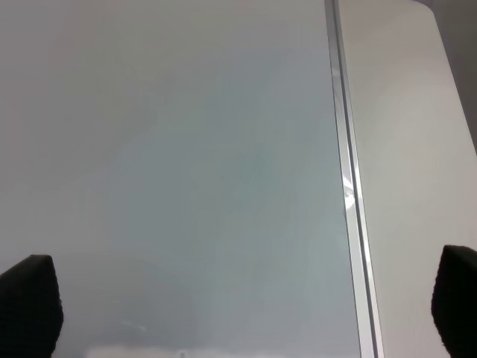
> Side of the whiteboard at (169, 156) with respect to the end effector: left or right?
With respect to the fingers, the whiteboard at (169, 156) is located on the left.
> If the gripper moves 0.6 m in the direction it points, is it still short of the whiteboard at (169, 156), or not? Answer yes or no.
No
